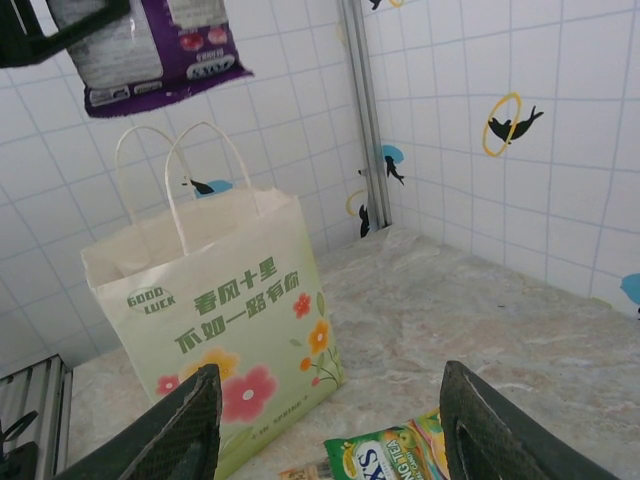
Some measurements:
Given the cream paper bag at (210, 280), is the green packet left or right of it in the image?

right

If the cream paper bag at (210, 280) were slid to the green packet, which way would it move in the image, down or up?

down

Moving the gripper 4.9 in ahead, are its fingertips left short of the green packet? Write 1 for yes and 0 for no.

1

